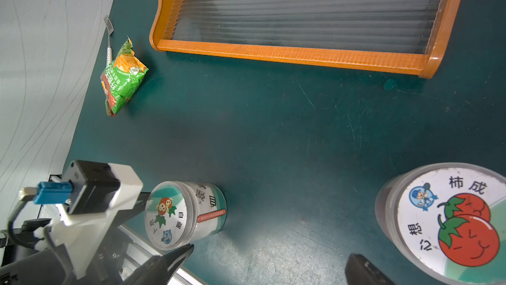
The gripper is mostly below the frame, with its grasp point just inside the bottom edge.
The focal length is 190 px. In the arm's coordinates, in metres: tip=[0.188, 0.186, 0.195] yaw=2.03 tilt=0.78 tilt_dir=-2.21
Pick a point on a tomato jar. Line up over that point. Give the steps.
Tomato jar: at (448, 216)
Where the gripper would land: (311, 227)
Offset right in the image: about 0.114 m
Offset up in the image: about 0.021 m
Image right, in the arm's axes = (cos(yaw), sin(yaw)) = (cos(2.03), sin(2.03)) = (-0.443, 0.896)
Image up, in the arm's axes = (-sin(yaw), cos(yaw)) = (-0.896, -0.443)
Move = offset right * image right + offset up * image up = 0.114 * (-0.443, 0.896) + 0.021 * (-0.896, -0.443) = (-0.069, 0.093) m
Goal = tip + move = (0.188, 0.186) + (-0.069, 0.093) = (0.119, 0.279) m
Distance to move = sqrt((-0.069)^2 + 0.093^2) = 0.116 m
Lined up before moving (within 0.02 m)? 0.116 >= 0.02, so no
